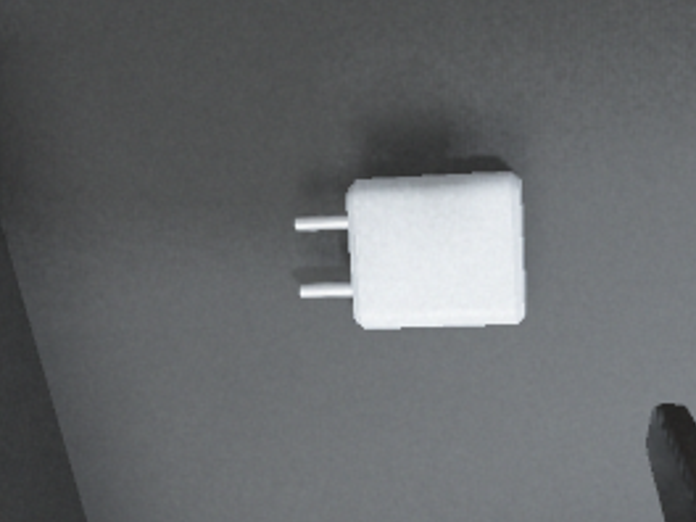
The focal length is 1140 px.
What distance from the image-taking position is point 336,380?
332mm

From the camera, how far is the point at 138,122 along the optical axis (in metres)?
0.336

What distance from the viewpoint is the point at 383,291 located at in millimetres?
309

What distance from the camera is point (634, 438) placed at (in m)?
0.316

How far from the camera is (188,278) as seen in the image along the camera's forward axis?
1.109 feet

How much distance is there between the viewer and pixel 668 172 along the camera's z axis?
1.007ft

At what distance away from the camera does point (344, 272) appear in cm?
32.8

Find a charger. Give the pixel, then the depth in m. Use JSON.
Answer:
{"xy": [431, 251], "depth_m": 0.305}

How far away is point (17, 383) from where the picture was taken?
1.096 ft
